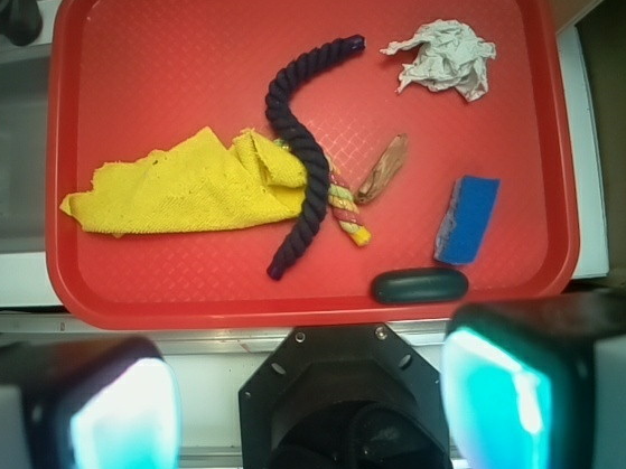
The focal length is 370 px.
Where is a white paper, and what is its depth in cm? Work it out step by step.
Position in the image: (445, 57)
Edges: (433, 91), (442, 20)
Size in the image = √((442 - 433)² + (91 - 20)²) = 72 px
Physical size ≈ 5.5 cm
Distance from the camera = focal length × physical size / size in the image = 370 × 5.5 / 72 = 28.3 cm
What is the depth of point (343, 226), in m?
0.286
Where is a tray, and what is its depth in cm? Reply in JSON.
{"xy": [164, 55], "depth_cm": 30.0}
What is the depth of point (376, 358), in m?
0.270
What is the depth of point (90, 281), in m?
0.286
